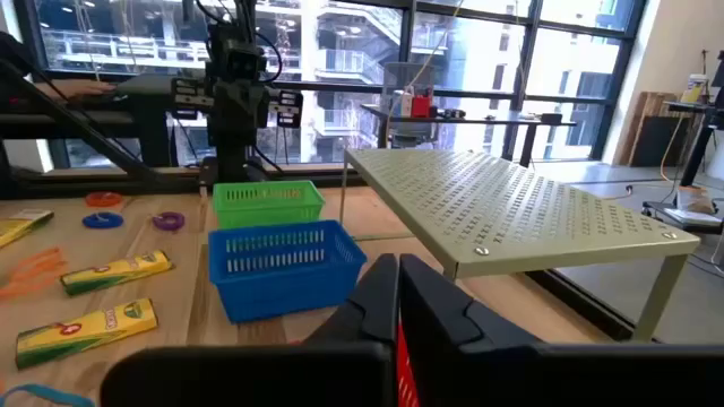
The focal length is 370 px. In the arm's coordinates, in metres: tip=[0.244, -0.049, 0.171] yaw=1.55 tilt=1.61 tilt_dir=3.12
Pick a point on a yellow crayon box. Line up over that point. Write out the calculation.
Yellow crayon box: at (53, 340)
Spot straight below the gripper: below the picture
Error right in the picture: about -0.267 m
Error up in the picture: about 0.151 m
Picture right, in the arm's axes = (cos(yaw), sin(yaw)) = (cos(1.55), sin(1.55)) = (0.021, 1.000)
Picture up, in the arm's axes = (-sin(yaw), cos(yaw)) = (-1.000, 0.021)
Move = error right * picture right + error up * picture up = -0.267 * (0.021, 1.000) + 0.151 * (-1.000, 0.021) = (-0.157, -0.264) m
Goal = tip + move = (0.244, -0.049) + (-0.157, -0.264) = (0.087, -0.313) m
Length of the move = sqrt((-0.157)^2 + (-0.264)^2) = 0.307 m
Lined up before moving (within 0.02 m)? 0.307 >= 0.02, so no
